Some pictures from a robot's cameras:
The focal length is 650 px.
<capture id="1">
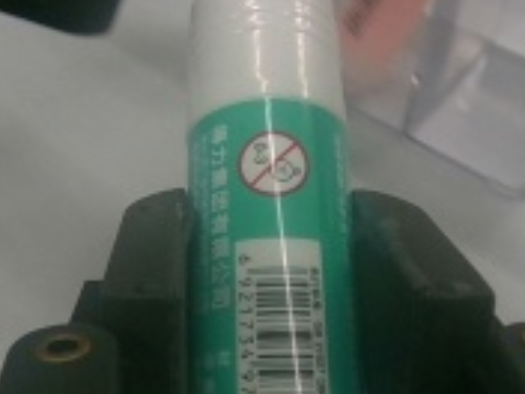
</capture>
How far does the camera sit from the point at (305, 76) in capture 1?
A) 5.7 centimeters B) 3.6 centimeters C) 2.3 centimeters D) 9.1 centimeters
D
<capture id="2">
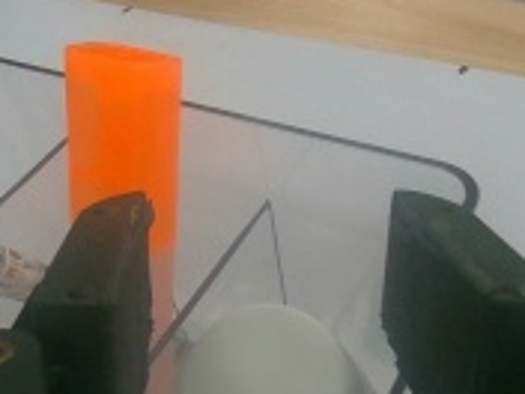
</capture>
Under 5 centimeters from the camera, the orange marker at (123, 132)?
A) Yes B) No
B
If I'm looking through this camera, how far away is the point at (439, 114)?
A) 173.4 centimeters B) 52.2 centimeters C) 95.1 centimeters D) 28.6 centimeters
D
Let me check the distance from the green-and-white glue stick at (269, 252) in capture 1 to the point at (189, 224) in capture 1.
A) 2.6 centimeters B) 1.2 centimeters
B
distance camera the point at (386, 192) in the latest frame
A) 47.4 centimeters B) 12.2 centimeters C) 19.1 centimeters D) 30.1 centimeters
B
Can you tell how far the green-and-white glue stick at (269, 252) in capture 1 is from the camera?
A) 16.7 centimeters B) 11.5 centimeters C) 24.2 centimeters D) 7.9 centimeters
D
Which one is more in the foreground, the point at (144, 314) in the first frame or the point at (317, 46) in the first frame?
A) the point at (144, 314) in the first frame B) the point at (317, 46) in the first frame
A
